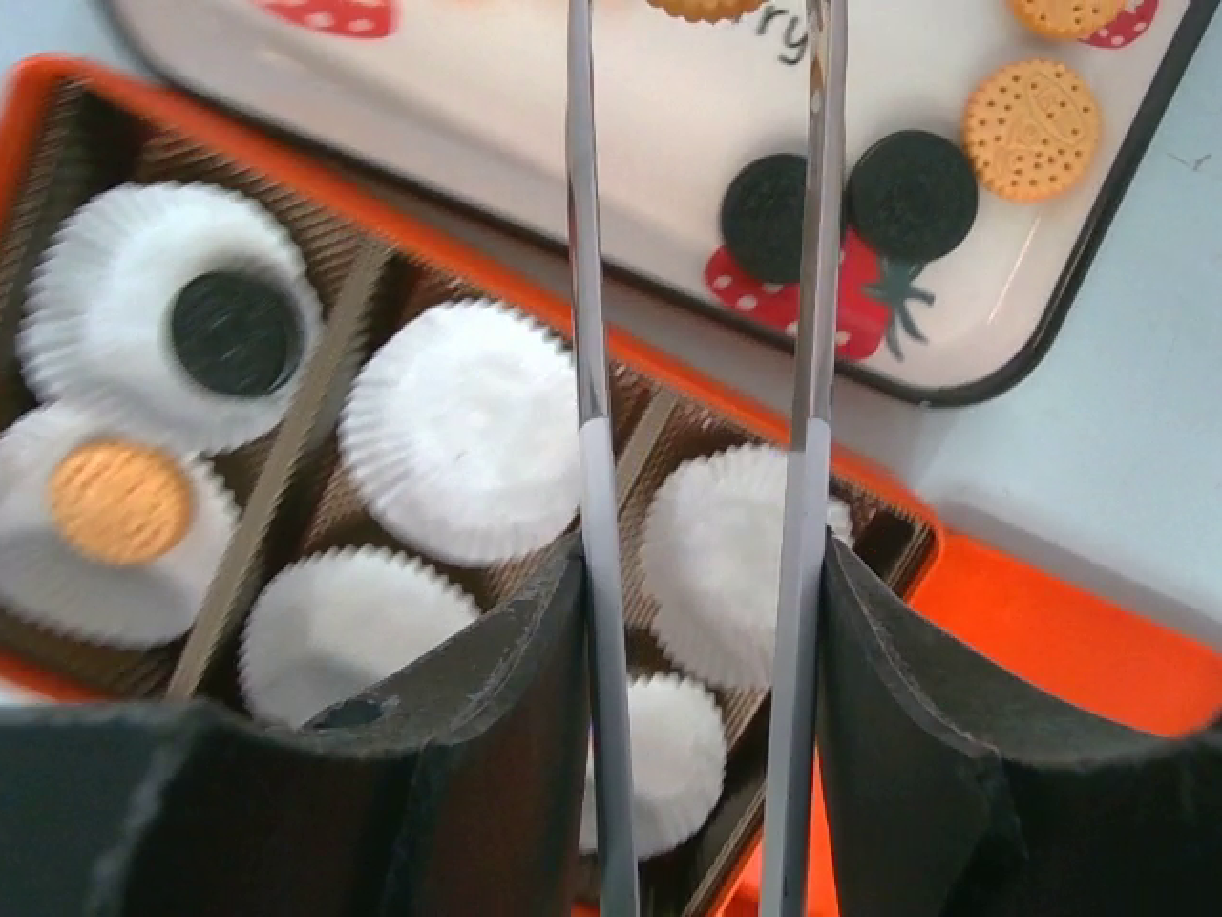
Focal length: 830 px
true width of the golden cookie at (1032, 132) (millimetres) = 47
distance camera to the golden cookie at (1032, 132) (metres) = 0.290
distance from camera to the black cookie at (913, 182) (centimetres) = 29.1
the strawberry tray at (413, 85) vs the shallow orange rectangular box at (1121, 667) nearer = strawberry tray
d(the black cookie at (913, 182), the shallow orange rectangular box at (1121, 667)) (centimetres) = 22.2
